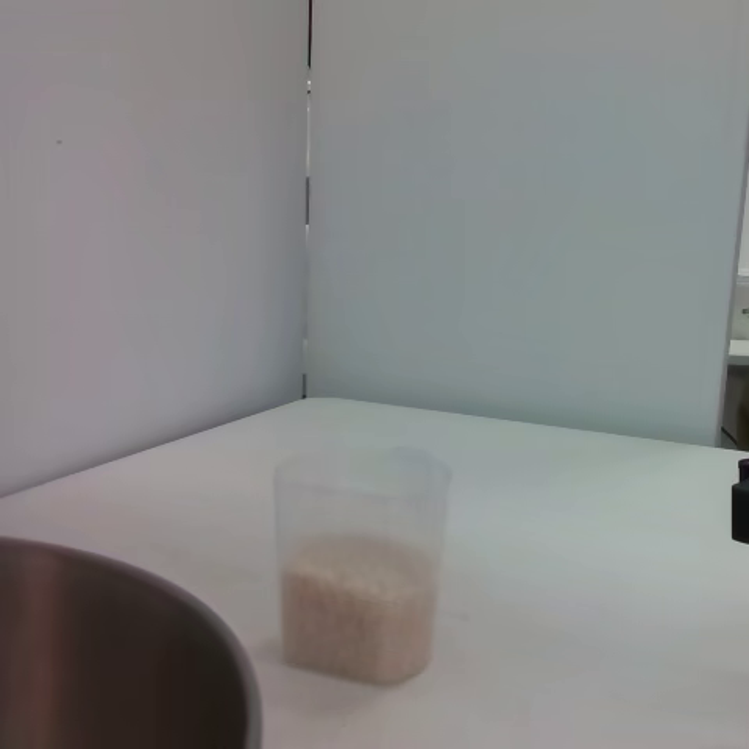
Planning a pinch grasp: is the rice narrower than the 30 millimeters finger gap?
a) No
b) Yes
a) No
